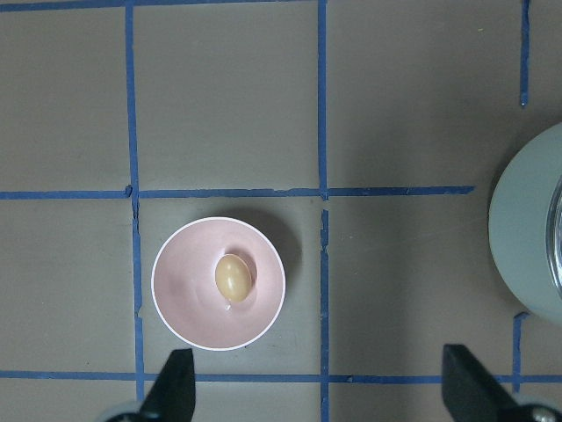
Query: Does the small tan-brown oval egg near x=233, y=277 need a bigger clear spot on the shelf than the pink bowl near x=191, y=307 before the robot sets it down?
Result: no
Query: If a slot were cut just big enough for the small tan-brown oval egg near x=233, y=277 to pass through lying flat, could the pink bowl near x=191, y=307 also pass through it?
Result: no
